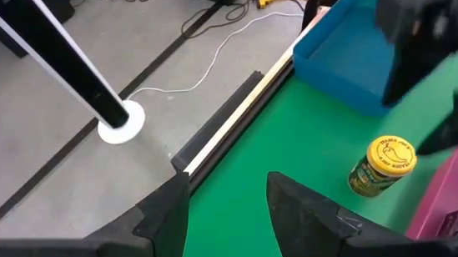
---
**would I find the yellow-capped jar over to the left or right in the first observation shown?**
right

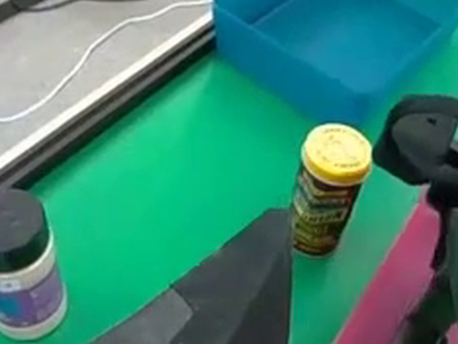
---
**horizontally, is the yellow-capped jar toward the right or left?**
right

